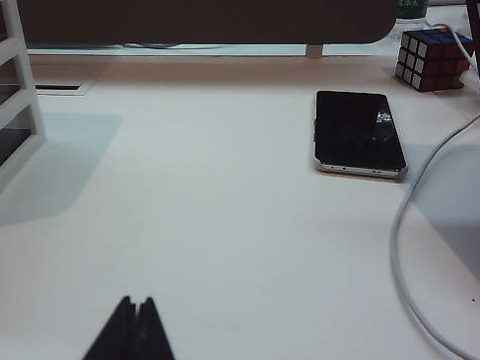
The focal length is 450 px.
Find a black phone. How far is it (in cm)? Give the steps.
Position in the image: (358, 131)
Endpoints: (314, 131), (398, 137)
Size in the image = √((398 - 314)² + (137 - 131)²) = 84 px
Physical size ≈ 7.9 cm
Distance from the camera = focal length × physical size / size in the image = 450 × 7.9 / 84 = 42.3 cm
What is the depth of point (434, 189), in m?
0.375
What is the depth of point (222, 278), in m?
0.300
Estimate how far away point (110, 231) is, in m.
0.346
